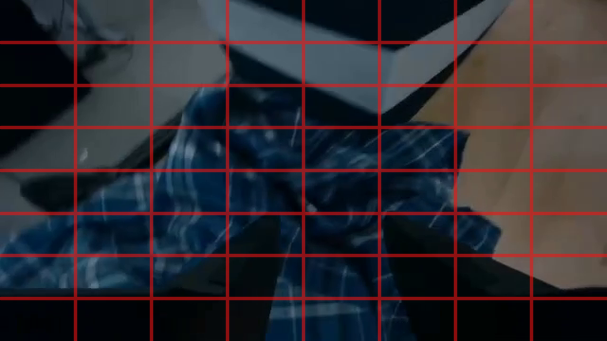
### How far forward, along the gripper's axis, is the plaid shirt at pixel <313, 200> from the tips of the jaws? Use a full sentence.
The fingertips would come level with the plaid shirt at pixel <313, 200> after a forward move of 79 millimeters.

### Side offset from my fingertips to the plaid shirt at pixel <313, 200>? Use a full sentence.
Compared with the fingertips, the plaid shirt at pixel <313, 200> sits off to the side by 6 millimeters to the left.

